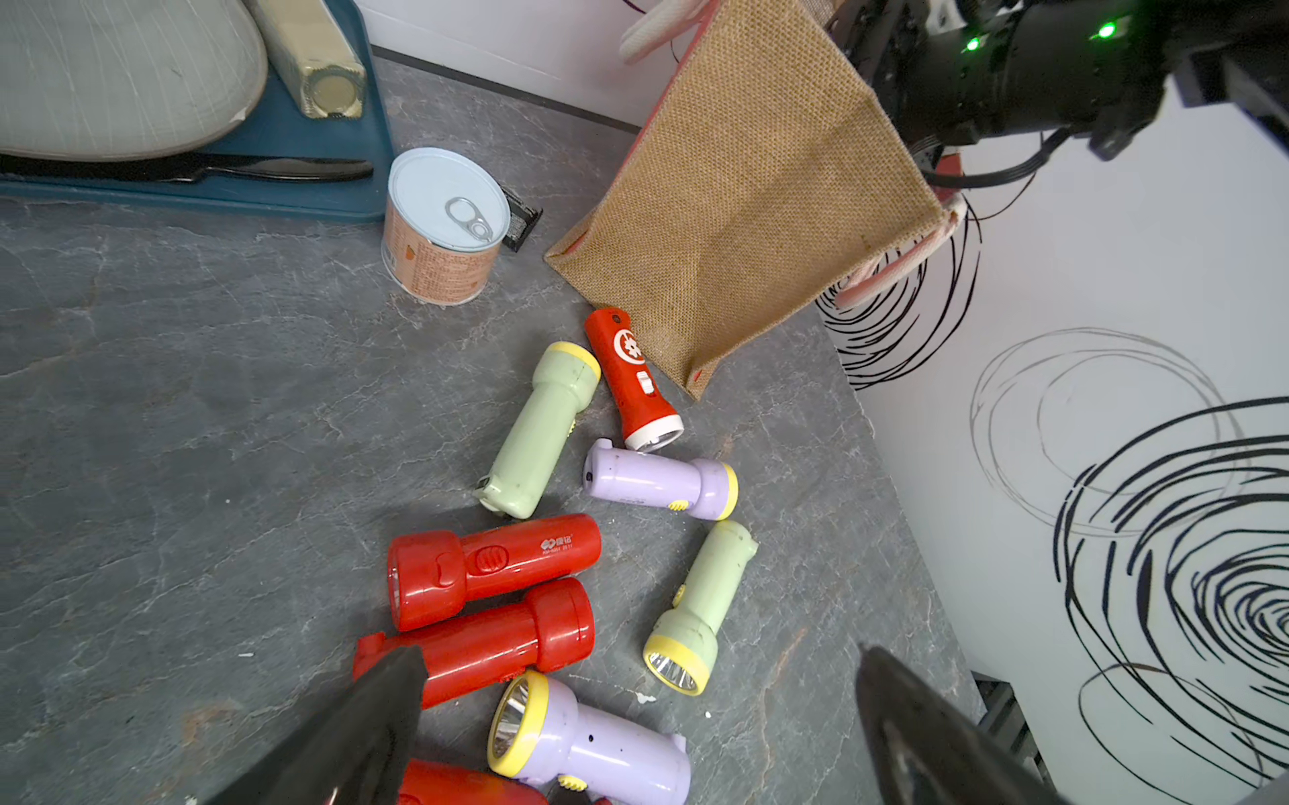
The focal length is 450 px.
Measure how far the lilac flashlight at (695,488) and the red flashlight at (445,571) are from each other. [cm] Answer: Looks like 18.5 centimeters.
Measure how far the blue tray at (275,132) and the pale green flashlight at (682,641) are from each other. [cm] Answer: Looks like 42.1 centimeters.
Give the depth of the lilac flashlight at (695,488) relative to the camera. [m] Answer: That's 0.348 meters.
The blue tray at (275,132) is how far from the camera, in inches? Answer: Approximately 12.1 inches.
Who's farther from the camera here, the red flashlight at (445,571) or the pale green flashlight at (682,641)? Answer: the pale green flashlight
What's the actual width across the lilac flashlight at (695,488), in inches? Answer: Approximately 1.4 inches.
